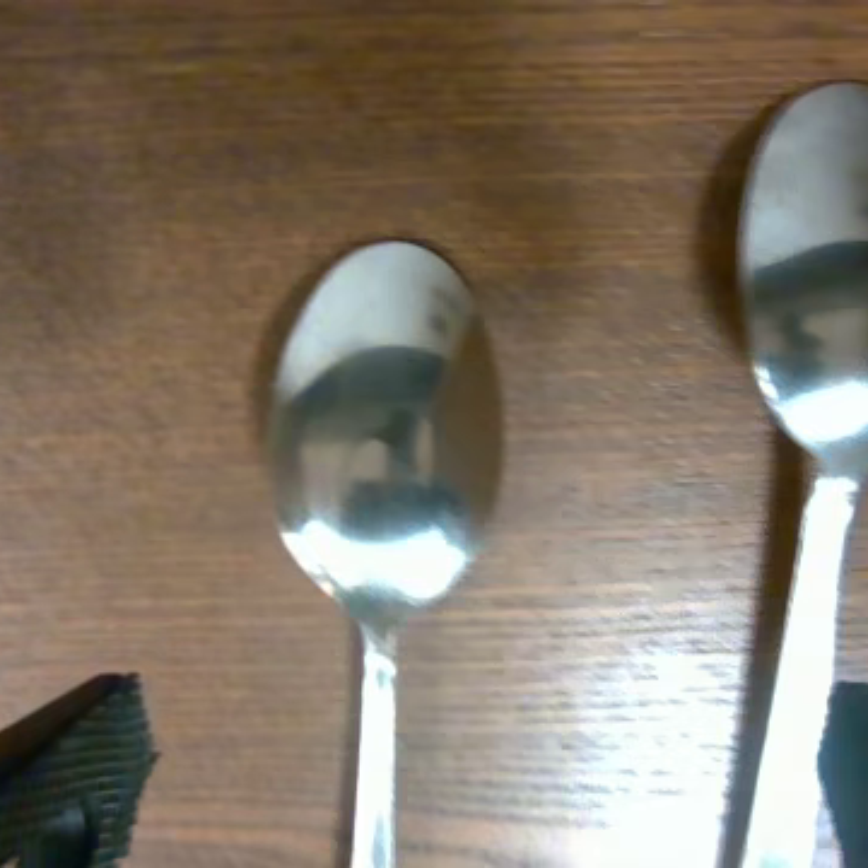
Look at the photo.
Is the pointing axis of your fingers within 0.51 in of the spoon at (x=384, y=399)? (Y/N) N.
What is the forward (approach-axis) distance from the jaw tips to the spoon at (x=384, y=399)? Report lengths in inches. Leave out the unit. 2.3
